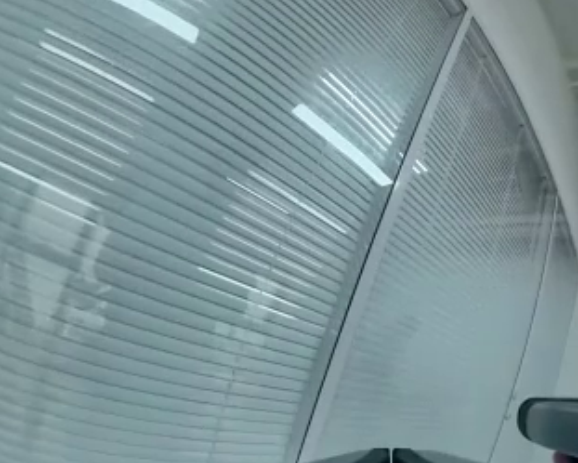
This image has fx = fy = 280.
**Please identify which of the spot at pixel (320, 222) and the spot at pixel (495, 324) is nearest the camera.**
the spot at pixel (320, 222)

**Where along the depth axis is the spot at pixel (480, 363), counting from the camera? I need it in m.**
approximately 0.743m

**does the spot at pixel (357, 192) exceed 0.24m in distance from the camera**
yes

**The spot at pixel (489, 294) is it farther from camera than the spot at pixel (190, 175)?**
yes

